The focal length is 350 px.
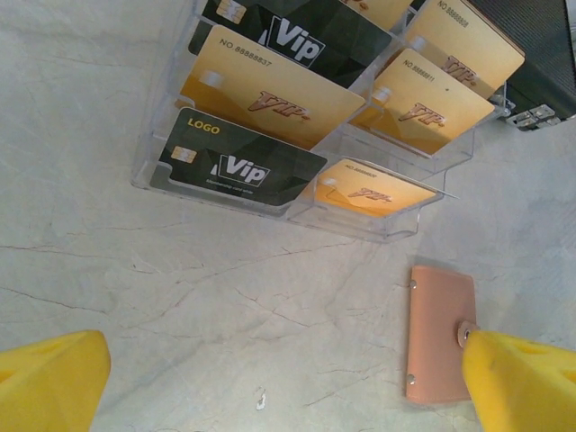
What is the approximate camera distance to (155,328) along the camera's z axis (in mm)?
185

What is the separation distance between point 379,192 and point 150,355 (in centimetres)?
17.1

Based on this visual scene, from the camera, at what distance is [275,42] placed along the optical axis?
16.7 cm

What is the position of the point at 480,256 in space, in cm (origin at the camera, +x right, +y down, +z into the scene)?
(20.5, 4.1, 36.5)

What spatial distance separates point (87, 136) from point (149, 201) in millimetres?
45

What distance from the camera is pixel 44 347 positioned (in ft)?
0.26

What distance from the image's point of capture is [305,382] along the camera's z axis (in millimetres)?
230

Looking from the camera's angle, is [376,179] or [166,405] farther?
[376,179]

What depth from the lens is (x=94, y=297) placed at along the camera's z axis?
0.17 m

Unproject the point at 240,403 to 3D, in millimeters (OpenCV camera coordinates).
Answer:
(-25, 109, 204)

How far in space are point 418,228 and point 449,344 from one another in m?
0.10

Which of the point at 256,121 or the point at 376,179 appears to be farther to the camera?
the point at 376,179

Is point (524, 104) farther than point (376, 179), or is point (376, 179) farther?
point (524, 104)

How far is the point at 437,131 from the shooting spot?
0.23 meters

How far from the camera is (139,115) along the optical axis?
0.20 meters

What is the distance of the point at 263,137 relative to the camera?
0.18 metres

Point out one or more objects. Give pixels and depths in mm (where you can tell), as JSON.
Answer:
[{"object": "pale marbled tabletop", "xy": [181, 298], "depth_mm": 195}, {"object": "flat reddish-brown leather card holder", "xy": [440, 334], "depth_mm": 283}, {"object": "clear plastic compartment tray", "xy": [148, 166]}]

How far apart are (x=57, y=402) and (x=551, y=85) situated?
1.508 ft
